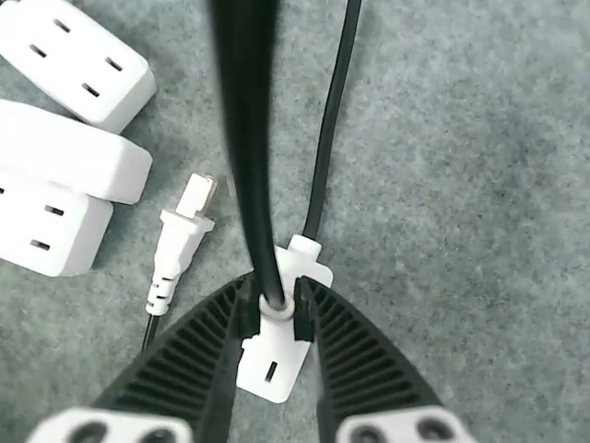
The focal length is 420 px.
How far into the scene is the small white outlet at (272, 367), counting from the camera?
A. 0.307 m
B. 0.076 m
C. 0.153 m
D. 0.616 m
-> C
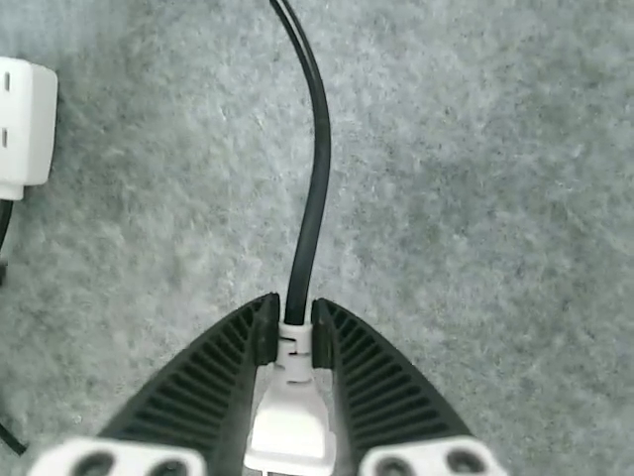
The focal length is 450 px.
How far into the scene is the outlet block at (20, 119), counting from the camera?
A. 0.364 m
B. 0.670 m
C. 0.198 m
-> C
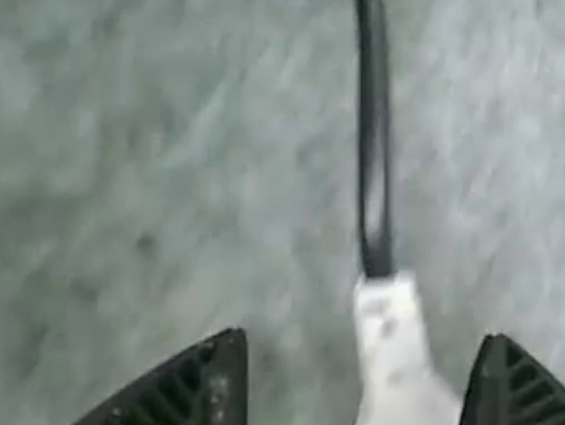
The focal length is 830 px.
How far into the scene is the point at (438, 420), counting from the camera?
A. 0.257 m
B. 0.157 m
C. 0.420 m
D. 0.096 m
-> B
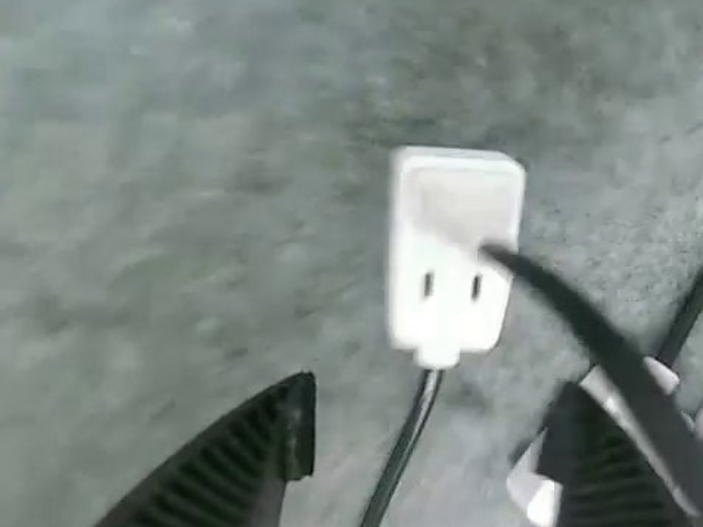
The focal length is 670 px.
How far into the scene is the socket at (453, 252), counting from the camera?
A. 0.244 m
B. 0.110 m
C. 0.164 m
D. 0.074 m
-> C
